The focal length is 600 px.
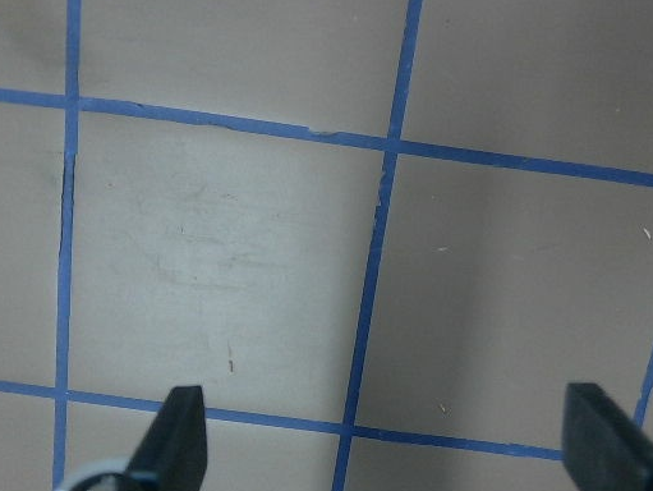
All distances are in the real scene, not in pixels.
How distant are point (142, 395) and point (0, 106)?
249 mm

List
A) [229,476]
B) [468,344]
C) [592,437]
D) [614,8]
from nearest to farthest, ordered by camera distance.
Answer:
1. [592,437]
2. [614,8]
3. [468,344]
4. [229,476]

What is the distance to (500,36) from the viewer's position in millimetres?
428

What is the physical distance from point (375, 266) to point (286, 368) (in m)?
0.112

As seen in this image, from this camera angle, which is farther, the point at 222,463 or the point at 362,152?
the point at 222,463

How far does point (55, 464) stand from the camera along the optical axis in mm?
513

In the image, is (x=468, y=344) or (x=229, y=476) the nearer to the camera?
(x=468, y=344)

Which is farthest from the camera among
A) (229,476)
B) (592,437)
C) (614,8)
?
(229,476)

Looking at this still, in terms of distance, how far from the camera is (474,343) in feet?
1.574

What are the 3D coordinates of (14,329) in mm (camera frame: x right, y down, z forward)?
(-252, 68, 487)

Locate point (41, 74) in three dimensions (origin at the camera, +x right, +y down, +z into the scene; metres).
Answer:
(-0.208, -0.125, 0.443)

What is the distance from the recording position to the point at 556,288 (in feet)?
1.535

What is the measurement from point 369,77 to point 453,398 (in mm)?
265

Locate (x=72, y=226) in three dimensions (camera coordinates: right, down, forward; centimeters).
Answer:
(-19.7, -1.4, 46.7)

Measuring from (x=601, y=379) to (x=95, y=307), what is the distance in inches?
16.31

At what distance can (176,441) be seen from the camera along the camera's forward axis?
121mm

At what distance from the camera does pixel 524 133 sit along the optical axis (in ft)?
1.452

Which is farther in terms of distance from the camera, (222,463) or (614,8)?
(222,463)

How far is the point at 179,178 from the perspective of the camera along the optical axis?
45.7 centimetres

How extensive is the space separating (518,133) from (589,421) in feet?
1.146

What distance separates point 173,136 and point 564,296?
0.327 metres

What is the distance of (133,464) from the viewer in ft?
0.361

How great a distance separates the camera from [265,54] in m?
0.436
